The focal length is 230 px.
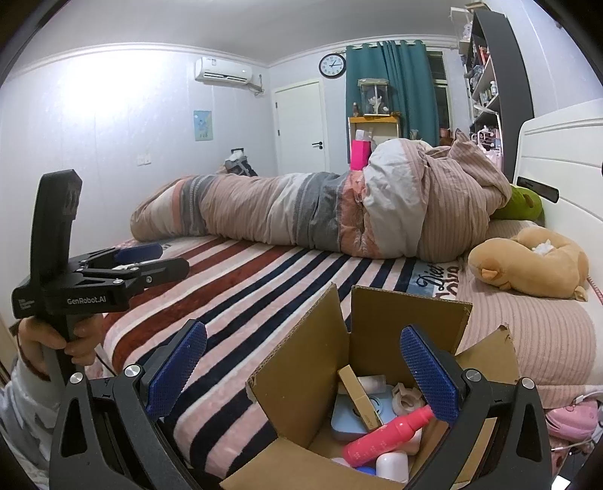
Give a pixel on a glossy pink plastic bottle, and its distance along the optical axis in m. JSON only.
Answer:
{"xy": [388, 434], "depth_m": 0.169}

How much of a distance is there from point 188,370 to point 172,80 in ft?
9.978

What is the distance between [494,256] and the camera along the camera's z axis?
336 millimetres

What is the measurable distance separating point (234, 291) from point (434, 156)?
0.759 meters

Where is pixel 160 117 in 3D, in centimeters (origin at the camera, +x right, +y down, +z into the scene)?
(-153.8, -152.4, 184.2)

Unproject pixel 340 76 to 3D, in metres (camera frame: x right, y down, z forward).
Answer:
(0.534, -2.503, 2.472)

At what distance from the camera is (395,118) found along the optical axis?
220.5 cm

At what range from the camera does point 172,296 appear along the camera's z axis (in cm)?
54.5

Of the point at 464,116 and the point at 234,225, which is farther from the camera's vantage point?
the point at 464,116

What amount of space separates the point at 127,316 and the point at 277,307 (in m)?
0.394

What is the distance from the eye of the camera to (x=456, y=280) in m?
0.510

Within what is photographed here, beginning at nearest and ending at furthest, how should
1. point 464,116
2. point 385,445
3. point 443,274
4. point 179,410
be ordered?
1. point 385,445
2. point 179,410
3. point 443,274
4. point 464,116

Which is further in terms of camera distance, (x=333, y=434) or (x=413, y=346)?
(x=333, y=434)

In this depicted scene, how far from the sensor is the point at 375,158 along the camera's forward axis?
606 millimetres

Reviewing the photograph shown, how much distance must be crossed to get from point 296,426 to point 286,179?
0.749 metres

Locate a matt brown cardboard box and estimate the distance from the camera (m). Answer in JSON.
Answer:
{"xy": [302, 381], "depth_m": 0.190}

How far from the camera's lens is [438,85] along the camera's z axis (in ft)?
6.236

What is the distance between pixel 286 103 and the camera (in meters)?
3.053

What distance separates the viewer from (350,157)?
9.321 feet
